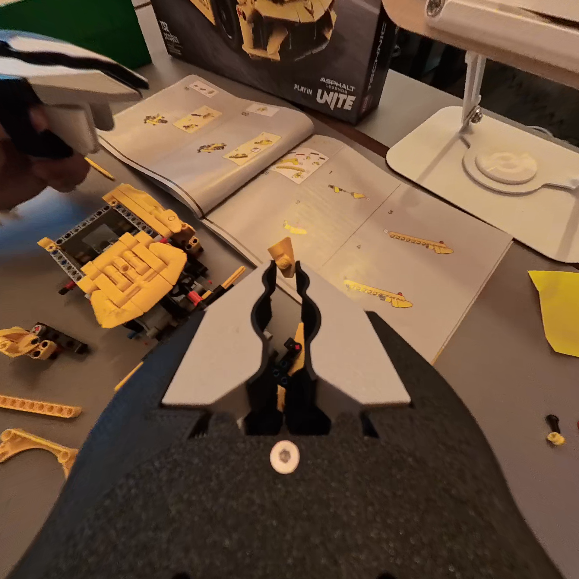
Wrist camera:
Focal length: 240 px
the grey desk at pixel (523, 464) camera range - 16 centimeters
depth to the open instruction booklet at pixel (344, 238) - 25 centimeters
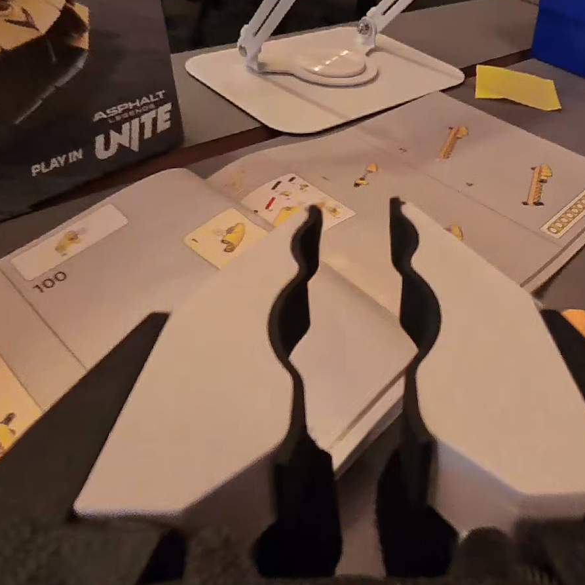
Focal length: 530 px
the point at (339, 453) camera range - 19 centimeters
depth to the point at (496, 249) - 30 centimeters
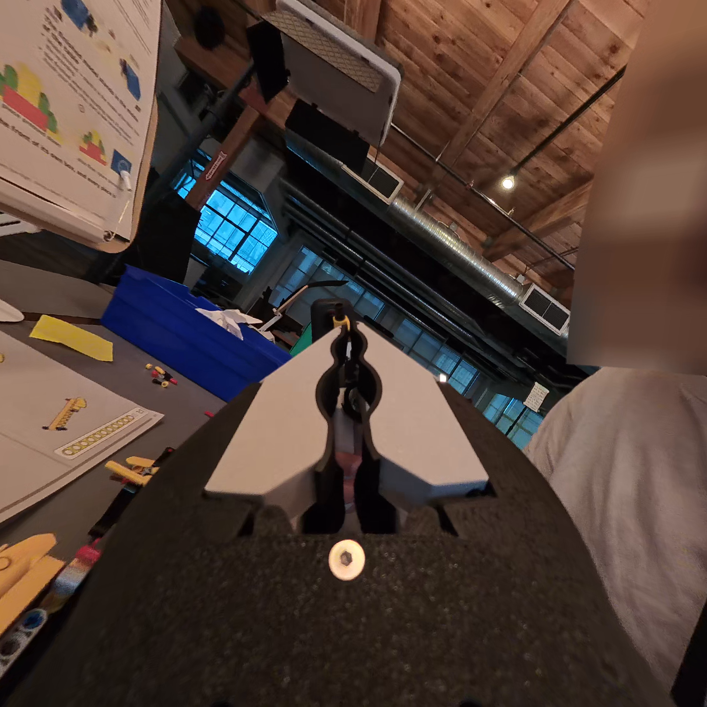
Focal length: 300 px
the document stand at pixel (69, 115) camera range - 29 centimeters
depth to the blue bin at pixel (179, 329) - 47 centimeters
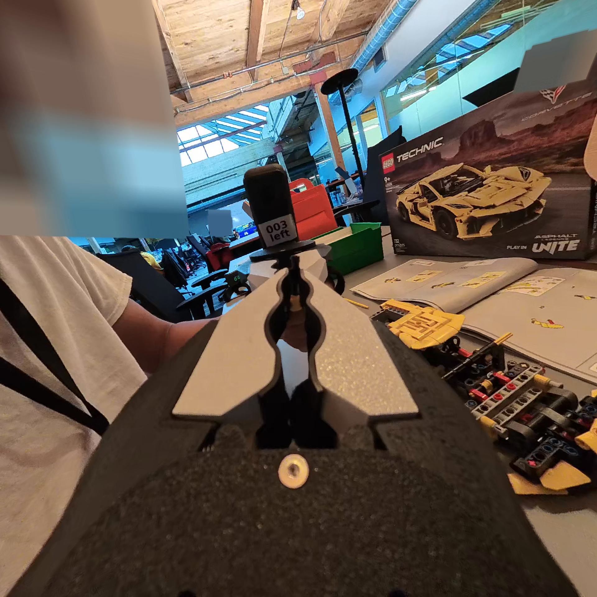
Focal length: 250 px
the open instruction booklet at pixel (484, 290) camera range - 36 centimeters
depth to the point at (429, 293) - 41 centimeters
